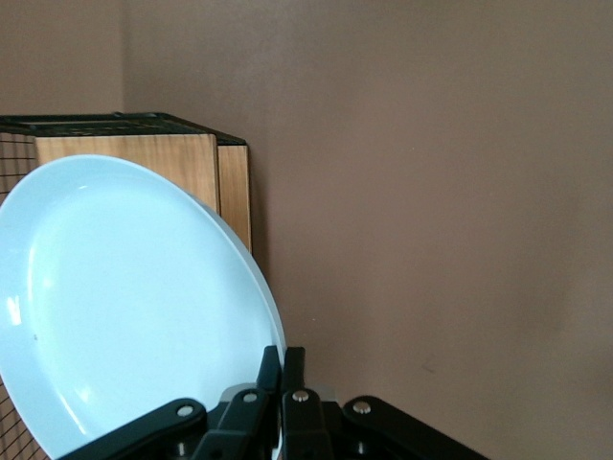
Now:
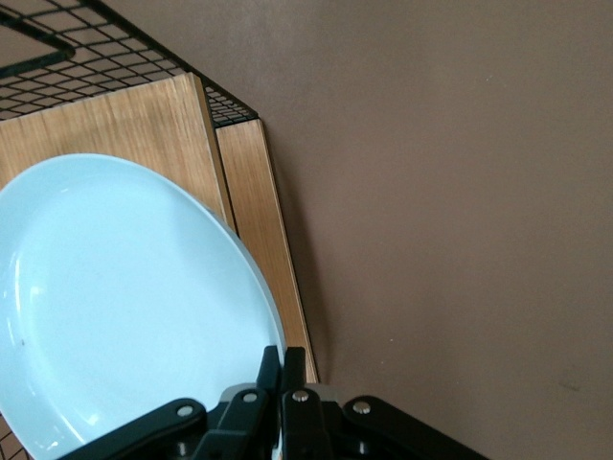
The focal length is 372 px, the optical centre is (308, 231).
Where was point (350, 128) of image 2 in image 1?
[310, 164]
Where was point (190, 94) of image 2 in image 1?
[207, 147]
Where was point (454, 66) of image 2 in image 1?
[390, 136]
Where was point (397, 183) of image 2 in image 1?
[337, 209]
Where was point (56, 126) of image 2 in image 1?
[117, 147]
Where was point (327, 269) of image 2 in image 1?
[276, 261]
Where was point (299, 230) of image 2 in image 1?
[261, 229]
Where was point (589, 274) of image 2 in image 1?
[454, 295]
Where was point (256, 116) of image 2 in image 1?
[244, 143]
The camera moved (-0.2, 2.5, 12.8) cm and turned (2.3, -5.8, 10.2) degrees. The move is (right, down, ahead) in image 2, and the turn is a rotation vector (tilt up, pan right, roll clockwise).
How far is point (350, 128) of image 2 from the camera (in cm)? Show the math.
In image 1: (310, 164)
Lens distortion: small
With the camera's turn undone = (310, 164) rotated by (-2.3, 5.8, -10.2) degrees = (337, 176)
Disparity in y = 176 - 128 = 48 px
Pixels from centre = 176 - 231 = -55 px
Depth = (focal length * move down - pixels from centre * move ahead) / disparity = (372 * 2.5 - (-55) * 12.8) / 48 = (930 - (-704)) / 48 = 1634 / 48 = 34.0 cm
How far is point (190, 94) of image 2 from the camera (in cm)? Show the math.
In image 1: (207, 147)
Lens distortion: small
With the camera's turn undone = (207, 147) rotated by (-2.3, 5.8, -10.2) degrees = (235, 180)
Disparity in y = 180 - 94 = 86 px
Pixels from centre = 180 - 231 = -51 px
Depth = (focal length * move down - pixels from centre * move ahead) / disparity = (372 * 2.5 - (-51) * 12.8) / 86 = (930 - (-652.8)) / 86 = 1582.8 / 86 = 18.4 cm
